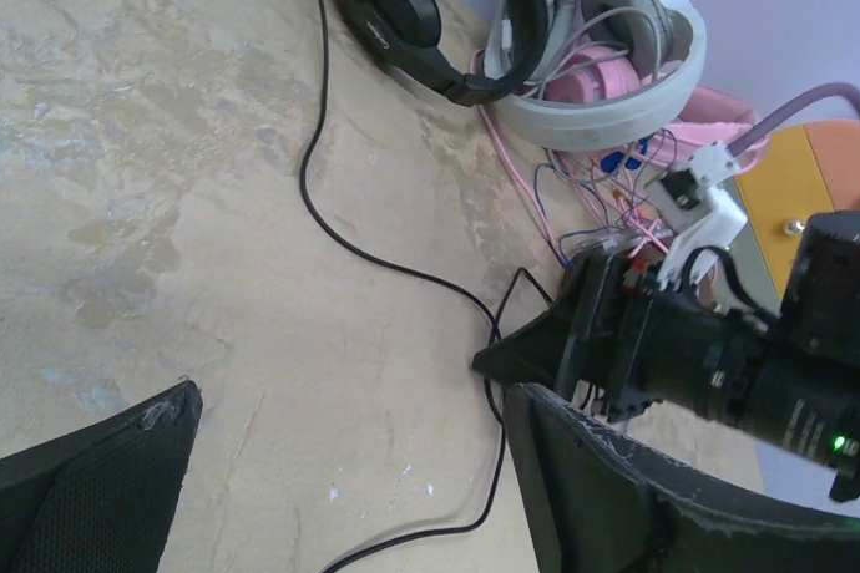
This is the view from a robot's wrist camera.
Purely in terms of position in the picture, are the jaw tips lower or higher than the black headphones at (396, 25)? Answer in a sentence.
The jaw tips are lower in the picture.
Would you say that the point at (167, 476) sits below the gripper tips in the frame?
Yes.
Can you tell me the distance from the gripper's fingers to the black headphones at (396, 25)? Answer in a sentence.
From the end effector fingertips to the black headphones at (396, 25) it is 12 inches.
